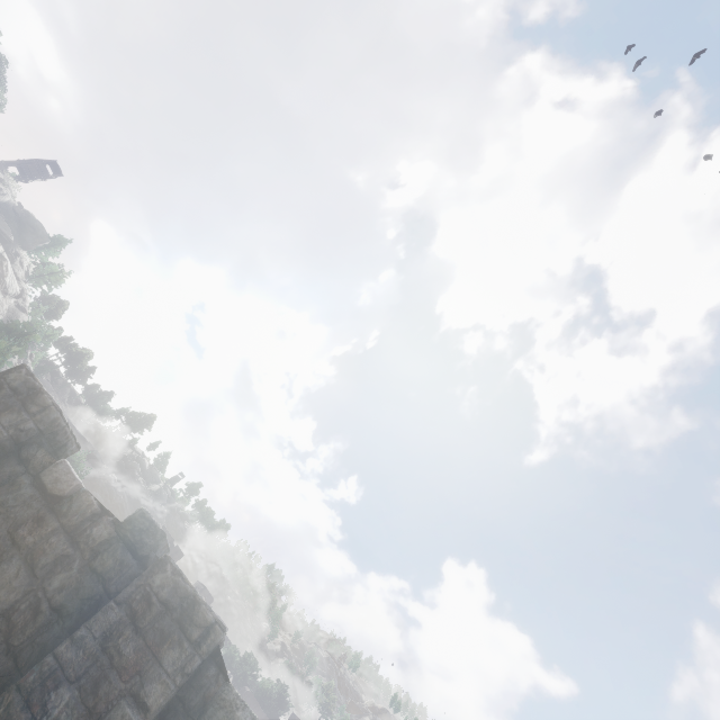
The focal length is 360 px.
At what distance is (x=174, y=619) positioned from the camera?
4441 mm

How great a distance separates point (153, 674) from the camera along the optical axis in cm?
407

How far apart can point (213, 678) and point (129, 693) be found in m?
0.93

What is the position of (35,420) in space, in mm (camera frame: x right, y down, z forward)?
(-5040, 935, 5590)

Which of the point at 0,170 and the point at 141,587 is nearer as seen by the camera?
the point at 141,587

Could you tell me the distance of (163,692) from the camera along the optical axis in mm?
4004

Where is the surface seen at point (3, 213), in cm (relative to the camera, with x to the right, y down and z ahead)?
(-6049, -2494, 6116)

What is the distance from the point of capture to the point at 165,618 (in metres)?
4.43

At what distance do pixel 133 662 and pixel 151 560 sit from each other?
123cm

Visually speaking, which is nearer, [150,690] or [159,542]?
[150,690]

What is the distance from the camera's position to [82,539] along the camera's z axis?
5.06m

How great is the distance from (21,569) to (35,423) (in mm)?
2067

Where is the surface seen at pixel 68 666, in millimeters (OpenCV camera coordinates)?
(-3195, 3355, 3939)

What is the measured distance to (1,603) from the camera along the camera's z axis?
441 cm

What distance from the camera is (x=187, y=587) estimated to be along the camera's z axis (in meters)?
4.68

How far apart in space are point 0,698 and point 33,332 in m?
54.3

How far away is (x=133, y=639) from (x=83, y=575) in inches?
48.8

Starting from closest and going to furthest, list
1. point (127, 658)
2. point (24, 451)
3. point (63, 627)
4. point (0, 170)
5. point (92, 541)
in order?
point (127, 658)
point (63, 627)
point (92, 541)
point (24, 451)
point (0, 170)

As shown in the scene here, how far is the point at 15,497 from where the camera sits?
17.0 ft

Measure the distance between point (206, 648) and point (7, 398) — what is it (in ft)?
16.1

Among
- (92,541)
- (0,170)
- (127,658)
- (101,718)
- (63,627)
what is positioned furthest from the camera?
(0,170)

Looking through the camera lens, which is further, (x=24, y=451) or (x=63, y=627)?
(x=24, y=451)

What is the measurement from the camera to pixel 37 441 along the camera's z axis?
5.81 meters
